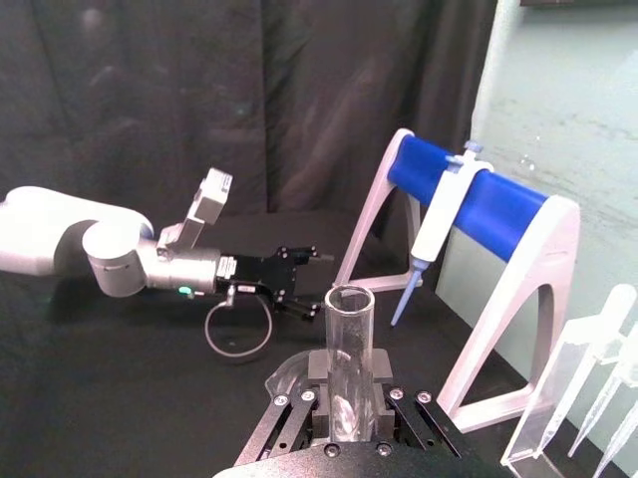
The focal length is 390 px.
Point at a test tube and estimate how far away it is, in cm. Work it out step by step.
Location: (349, 303)
Opposite edges: (328, 363), (371, 363)
Apparent span = 371 - 328 = 43 px
Real span ~ 1.5 cm
Distance = focal length * real span / apparent span = 390 * 1.5 / 43 = 13.6 cm
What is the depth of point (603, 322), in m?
0.310
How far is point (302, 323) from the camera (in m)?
0.587
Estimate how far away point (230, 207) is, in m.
0.905
